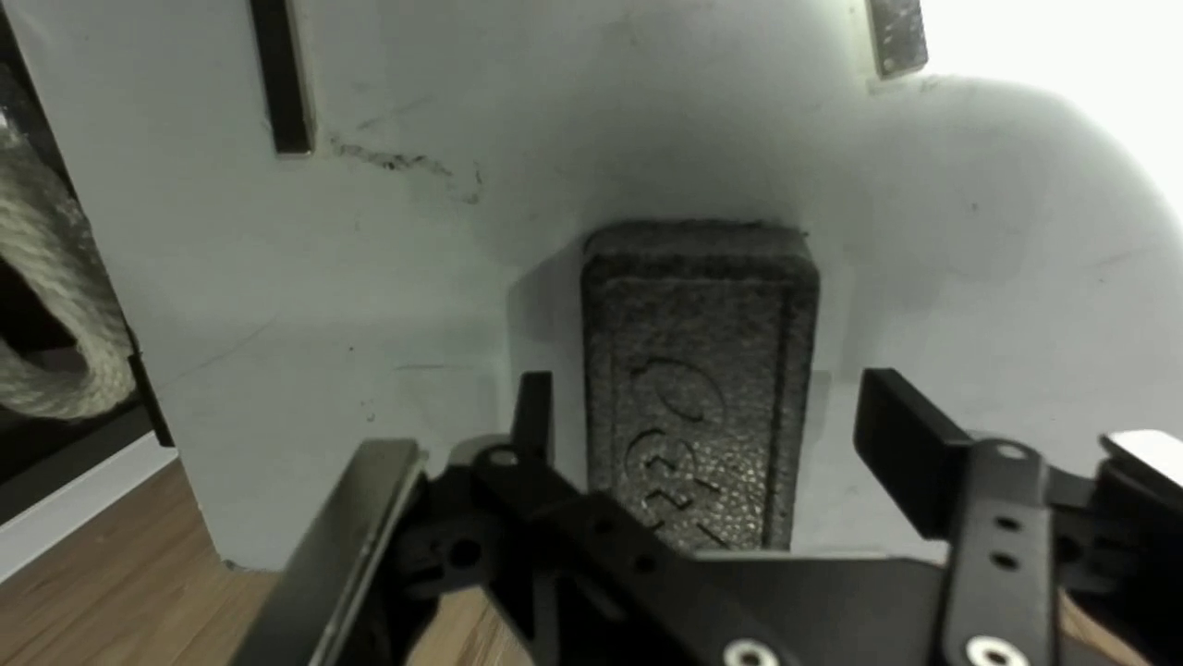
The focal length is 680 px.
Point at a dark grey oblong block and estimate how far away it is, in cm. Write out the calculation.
Location: (698, 324)
Edge pixels: (585, 385), (808, 385)
Span in the image = 808 - 585 = 223 px
True span ≈ 5.0 cm
Distance = focal length · true span / span in the image = 680 · 5.0 / 223 = 15.2 cm
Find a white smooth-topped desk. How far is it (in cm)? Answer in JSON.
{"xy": [970, 260], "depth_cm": 16.0}
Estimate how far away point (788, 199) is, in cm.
16.2
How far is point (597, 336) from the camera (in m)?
0.154
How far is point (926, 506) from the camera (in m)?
0.134
